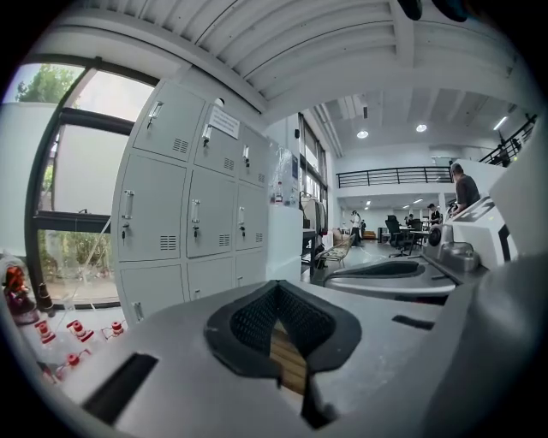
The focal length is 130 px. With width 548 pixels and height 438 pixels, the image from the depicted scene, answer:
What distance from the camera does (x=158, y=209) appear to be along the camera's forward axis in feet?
1.422

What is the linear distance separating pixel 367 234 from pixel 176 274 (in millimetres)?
7361

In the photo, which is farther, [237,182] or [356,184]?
[356,184]

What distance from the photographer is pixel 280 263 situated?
1.043 meters

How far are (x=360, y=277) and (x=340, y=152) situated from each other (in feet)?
23.682

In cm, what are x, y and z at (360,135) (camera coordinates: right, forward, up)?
(370.9, 449.0, 361.1)

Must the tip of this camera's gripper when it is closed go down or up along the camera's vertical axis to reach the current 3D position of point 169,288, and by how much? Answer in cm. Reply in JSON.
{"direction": "down", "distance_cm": 26.6}

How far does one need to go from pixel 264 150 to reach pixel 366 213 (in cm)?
681.9

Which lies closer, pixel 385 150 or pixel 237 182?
pixel 237 182

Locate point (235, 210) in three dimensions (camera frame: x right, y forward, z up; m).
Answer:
(-0.240, 0.773, 0.044)

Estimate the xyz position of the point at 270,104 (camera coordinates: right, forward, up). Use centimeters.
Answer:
(-7.1, 151.6, 163.9)

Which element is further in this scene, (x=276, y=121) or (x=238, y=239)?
(x=276, y=121)

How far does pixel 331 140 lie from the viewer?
5033 millimetres

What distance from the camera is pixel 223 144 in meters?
0.682

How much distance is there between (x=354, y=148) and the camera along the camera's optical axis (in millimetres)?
5418

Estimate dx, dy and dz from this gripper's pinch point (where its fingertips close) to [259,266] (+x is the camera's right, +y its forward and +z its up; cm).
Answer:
(-12.8, 81.8, -31.0)

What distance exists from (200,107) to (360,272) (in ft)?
3.123

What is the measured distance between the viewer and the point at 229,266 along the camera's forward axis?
71.8 centimetres

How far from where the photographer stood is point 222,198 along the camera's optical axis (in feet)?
2.278

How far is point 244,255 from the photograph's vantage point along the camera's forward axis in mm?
819

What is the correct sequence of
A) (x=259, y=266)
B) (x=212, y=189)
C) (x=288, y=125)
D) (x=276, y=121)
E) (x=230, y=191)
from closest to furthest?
1. (x=212, y=189)
2. (x=230, y=191)
3. (x=259, y=266)
4. (x=276, y=121)
5. (x=288, y=125)

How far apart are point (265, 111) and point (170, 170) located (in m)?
1.744

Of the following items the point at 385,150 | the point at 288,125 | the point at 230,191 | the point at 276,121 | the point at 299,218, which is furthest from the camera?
the point at 385,150

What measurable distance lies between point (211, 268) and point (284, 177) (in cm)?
102.5

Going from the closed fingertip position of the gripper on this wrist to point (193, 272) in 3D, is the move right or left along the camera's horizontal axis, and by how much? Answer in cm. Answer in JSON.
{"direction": "left", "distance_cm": 40.7}

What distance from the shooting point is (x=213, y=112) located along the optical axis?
1.986ft

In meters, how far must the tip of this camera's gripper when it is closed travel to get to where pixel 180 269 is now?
0.618
